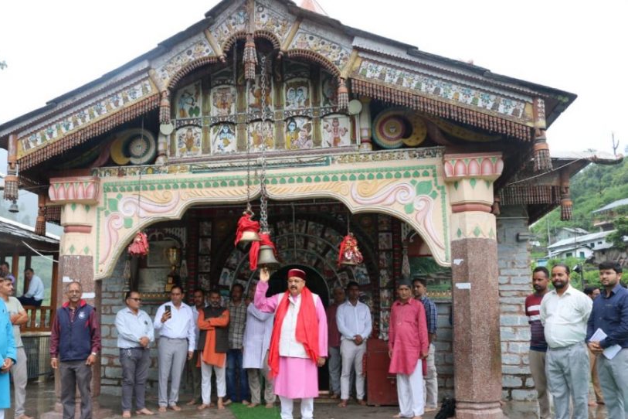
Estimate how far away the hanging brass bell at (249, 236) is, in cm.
644.5
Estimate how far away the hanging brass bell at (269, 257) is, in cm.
627.3
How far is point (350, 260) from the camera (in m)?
7.453
